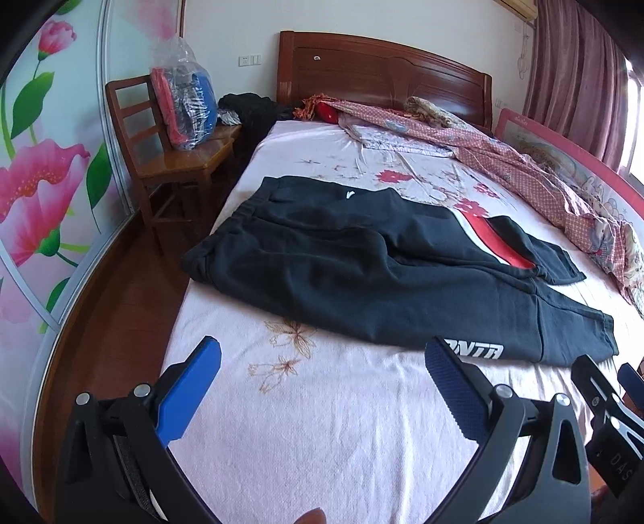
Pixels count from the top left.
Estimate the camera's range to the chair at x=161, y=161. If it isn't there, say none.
806 millimeters.

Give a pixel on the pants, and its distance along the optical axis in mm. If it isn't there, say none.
x=362, y=274, 284 millimeters

